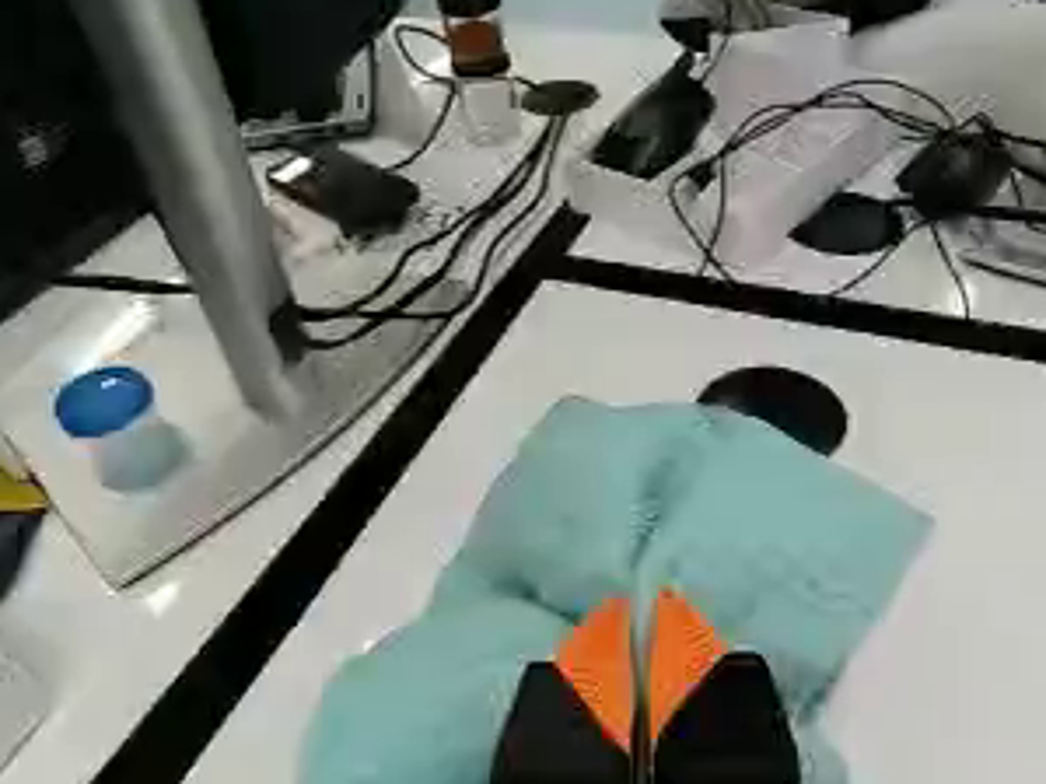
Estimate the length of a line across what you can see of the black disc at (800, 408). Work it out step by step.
True size ≈ 8.2 cm
Opposite edges: (720, 374), (846, 428)
Size in the image = √((846 - 720)² + (428 - 374)²) = 137 px
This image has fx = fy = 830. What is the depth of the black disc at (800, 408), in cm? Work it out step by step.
Depth = focal length · true size / size in the image = 830 · 8.2 / 137 = 49.7 cm
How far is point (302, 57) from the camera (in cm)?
58.8
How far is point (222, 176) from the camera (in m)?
0.420
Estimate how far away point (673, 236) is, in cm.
58.6
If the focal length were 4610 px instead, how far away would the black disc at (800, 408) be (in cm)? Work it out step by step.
Depth = focal length · true size / size in the image = 4610 · 8.2 / 137 = 275.9 cm
